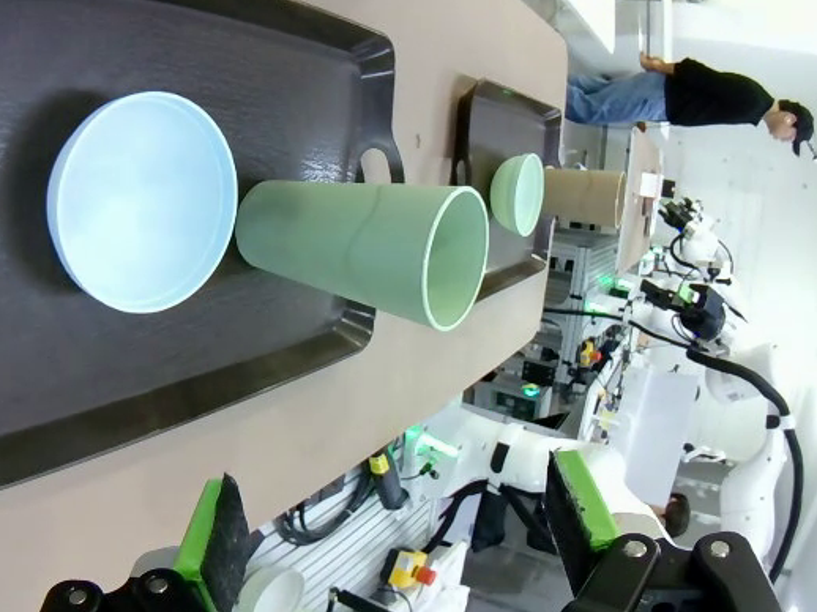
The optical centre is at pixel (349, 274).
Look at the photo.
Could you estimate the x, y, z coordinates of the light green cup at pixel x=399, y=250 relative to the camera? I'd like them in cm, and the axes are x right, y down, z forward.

(2.6, -1.3, 31.5)

